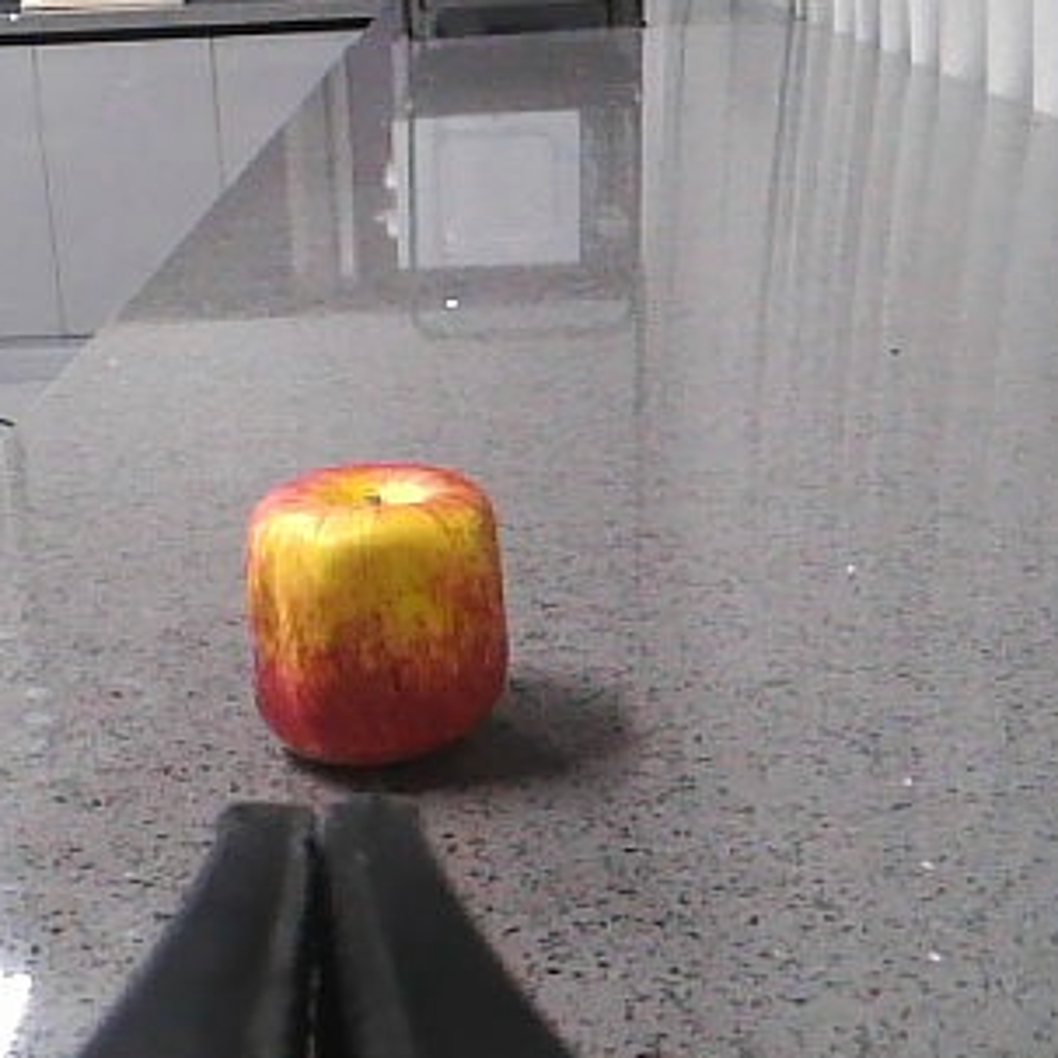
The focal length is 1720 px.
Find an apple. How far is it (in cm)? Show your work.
Location: (375, 567)
Opposite edges: (364, 467), (389, 763)
Span in pixels = √((389 − 364)² + (763 − 467)²) = 297 px
Real span ≈ 7.4 cm
Depth = focal length × real span / span in pixels = 1720 × 7.4 / 297 = 42.9 cm
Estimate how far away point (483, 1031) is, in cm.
8.7
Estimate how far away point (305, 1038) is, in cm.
9.4
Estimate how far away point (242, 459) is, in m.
0.672
